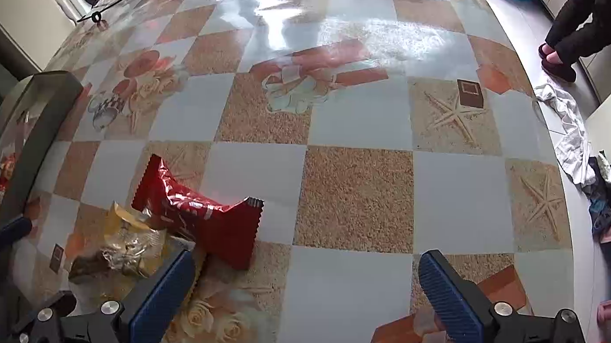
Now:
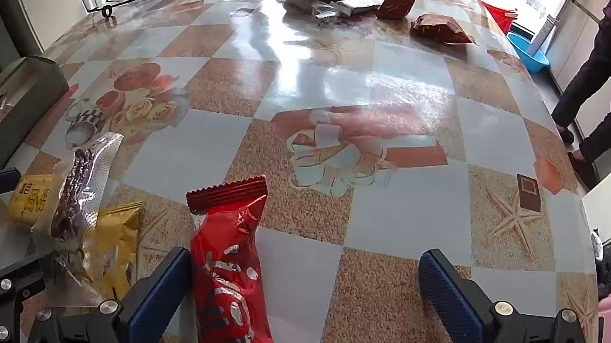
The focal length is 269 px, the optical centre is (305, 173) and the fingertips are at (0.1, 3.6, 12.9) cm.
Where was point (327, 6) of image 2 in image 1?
out of view
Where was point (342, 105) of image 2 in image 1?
[301, 50]
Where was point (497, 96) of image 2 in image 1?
[442, 20]
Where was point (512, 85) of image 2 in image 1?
[459, 9]
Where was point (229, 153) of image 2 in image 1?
[222, 99]
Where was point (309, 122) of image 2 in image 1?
[276, 67]
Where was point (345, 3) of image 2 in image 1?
out of view
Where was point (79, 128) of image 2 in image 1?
[103, 114]
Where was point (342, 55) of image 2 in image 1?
[301, 11]
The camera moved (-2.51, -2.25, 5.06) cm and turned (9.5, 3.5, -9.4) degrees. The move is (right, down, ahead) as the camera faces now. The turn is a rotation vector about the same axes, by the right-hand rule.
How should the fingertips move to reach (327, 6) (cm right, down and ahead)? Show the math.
Same point in image 1: out of view, so can't triangulate
Depth ~ 22.9 cm
Right of the camera ~ 2.2 cm
Down from the camera ~ -16.6 cm
From the fingertips = (right, down, depth) - fingertips = (2.2, -16.6, 22.9) - (0.1, 3.6, 12.9) = (2.1, -20.2, 10.0) cm
Between the fingers? no
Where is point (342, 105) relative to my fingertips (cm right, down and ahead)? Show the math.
Same point in image 1: (301, 50)
Lens distortion: small
Corrected for the turn = (301, 50) rotated by (-9.5, -3.5, 9.4) degrees = (301, 100)
Parallax in x = 301 - 342 = -41 px
Pixels from centre = 301 - 305 = -4 px
Depth = (focal length * move right - pixels from centre * move ahead) / parallax = (269 * (-2.51) - (-4) * 5.06) / (-41) = (-675.19 - (-20.24)) / (-41) = -654.95 / (-41) = 16.0 cm
Right of the camera ~ 2.3 cm
Down from the camera ~ -4.2 cm
From the fingertips = (right, down, depth) - fingertips = (2.3, -4.2, 16.0) - (0.1, 3.6, 12.9) = (2.2, -7.8, 3.1) cm
Between the fingers? no
